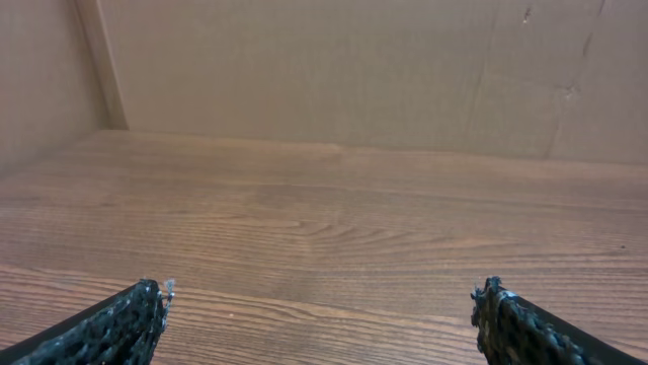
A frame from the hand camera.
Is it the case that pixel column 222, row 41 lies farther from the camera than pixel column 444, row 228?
Yes.
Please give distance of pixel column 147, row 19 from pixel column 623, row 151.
86.2 centimeters.
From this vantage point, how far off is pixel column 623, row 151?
56.5 centimeters.
